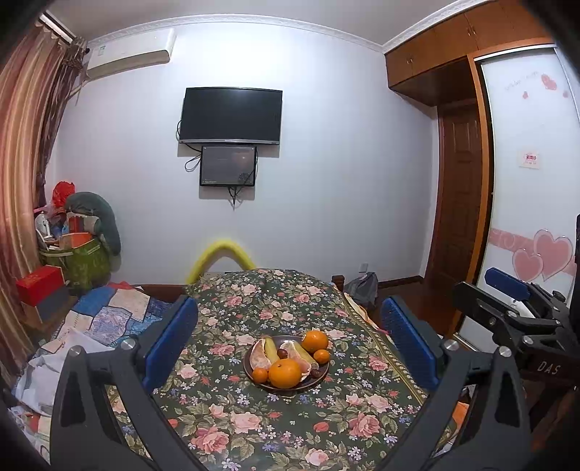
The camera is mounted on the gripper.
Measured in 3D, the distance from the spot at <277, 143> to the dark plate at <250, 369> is 1.5m.
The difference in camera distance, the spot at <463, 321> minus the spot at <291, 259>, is -0.7m.
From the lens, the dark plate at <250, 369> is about 0.4m away.
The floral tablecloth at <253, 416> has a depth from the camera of 0.3m.
